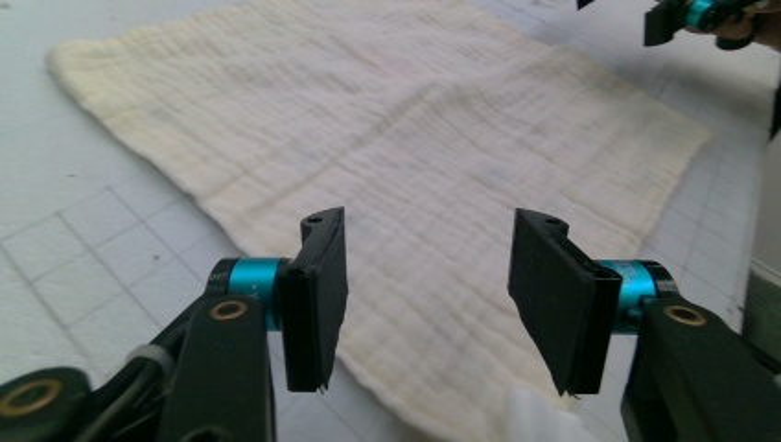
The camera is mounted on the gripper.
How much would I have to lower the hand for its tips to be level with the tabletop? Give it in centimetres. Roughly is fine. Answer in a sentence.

The tips are 5 cm up.

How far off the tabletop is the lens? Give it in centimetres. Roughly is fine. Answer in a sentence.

The camera is at 14 cm.

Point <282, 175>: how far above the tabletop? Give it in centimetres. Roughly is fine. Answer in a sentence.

Its height is 0 cm.

